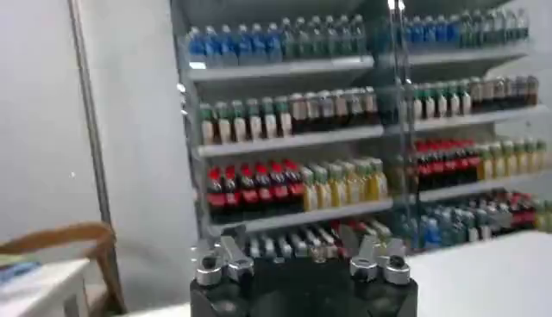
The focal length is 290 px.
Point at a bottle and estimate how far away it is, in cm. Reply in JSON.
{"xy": [255, 122], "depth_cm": 129.3}
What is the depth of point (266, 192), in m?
1.302
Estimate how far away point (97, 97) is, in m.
1.698
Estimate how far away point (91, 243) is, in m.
1.470
